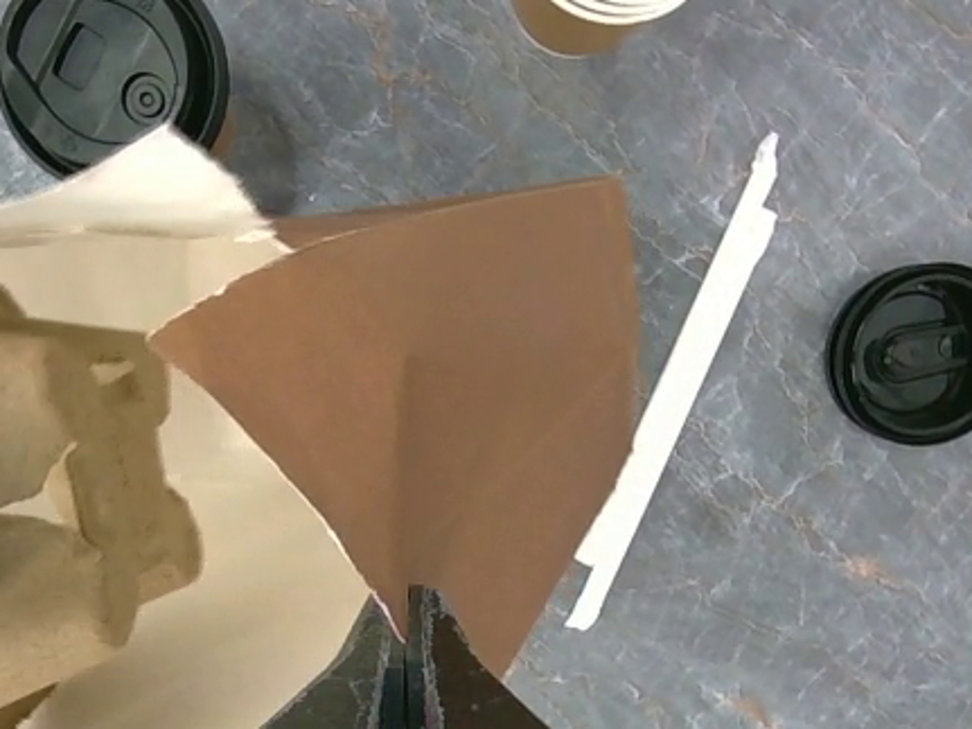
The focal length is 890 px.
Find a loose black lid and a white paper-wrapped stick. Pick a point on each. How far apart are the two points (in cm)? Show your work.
Loose black lid: pixel (921, 350), depth: about 44.6 cm
White paper-wrapped stick: pixel (673, 391), depth: about 45.9 cm
Gap in the image plane: about 12.5 cm
Depth gap = 45.9 - 44.6 = 1.3 cm
Distance = sqrt(gap in the image plane^2 + depth gap^2) = sqrt(12.5^2 + 1.3^2) = 12.6 cm
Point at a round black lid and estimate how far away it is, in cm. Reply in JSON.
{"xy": [113, 57], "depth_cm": 32.6}
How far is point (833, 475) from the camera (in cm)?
47.3
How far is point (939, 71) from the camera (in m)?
0.441
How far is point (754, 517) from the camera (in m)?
0.475
